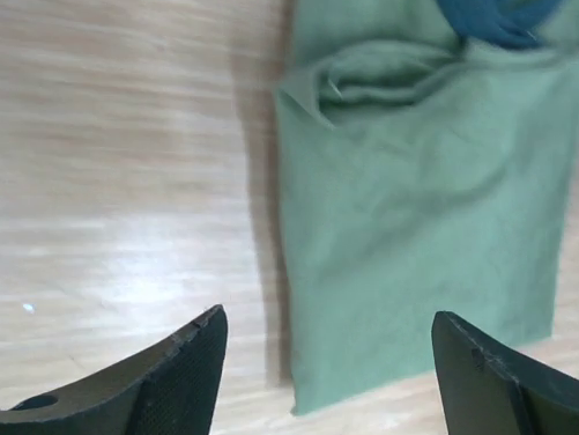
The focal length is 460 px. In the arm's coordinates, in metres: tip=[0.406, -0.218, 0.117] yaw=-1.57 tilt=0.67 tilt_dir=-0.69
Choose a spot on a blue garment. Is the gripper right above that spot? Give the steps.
Blue garment: pixel (479, 12)
Going straight down, the gripper lands at: (243, 228)
Error right in the image ≈ 0.123 m
Error up in the image ≈ 0.106 m
Image right, in the arm's axes = (cos(yaw), sin(yaw)) = (cos(-1.57), sin(-1.57)) = (0.001, -1.000)
Image up, in the arm's axes = (-sin(yaw), cos(yaw)) = (1.000, 0.001)
Move = error right · image right + error up · image up = 0.123 · (0.001, -1.000) + 0.106 · (1.000, 0.001) = (0.106, -0.123) m
Goal = tip + move = (0.406, -0.218) + (0.106, -0.123) = (0.512, -0.341) m
Length of the move = √(0.106² + (-0.123)²) = 0.162 m
Lined up (within 0.02 m)? 0.162 ≥ 0.02, so no
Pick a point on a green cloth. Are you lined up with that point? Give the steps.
Green cloth: pixel (428, 142)
Going straight down, the gripper lands at: (243, 228)
Error right in the image ≈ 0.105 m
Error up in the image ≈ 0.040 m
Image right, in the arm's axes = (cos(yaw), sin(yaw)) = (cos(-1.57), sin(-1.57)) = (0.001, -1.000)
Image up, in the arm's axes = (-sin(yaw), cos(yaw)) = (1.000, 0.001)
Move = error right · image right + error up · image up = 0.105 · (0.001, -1.000) + 0.040 · (1.000, 0.001) = (0.040, -0.105) m
Goal = tip + move = (0.406, -0.218) + (0.040, -0.105) = (0.446, -0.323) m
Length of the move = √(0.040² + (-0.105)²) = 0.112 m
Lined up (within 0.02 m)? 0.112 ≥ 0.02, so no
